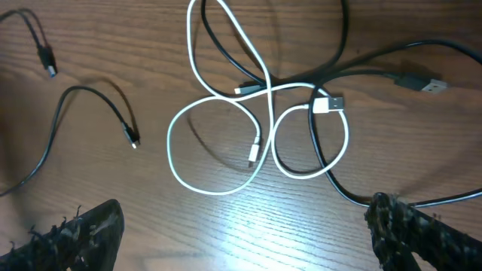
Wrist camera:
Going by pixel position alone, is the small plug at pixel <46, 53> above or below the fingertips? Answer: above
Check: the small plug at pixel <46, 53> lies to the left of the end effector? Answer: yes
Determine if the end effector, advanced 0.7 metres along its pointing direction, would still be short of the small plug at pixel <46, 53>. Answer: no
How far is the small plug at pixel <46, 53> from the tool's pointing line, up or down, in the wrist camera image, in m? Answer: up by 0.034 metres
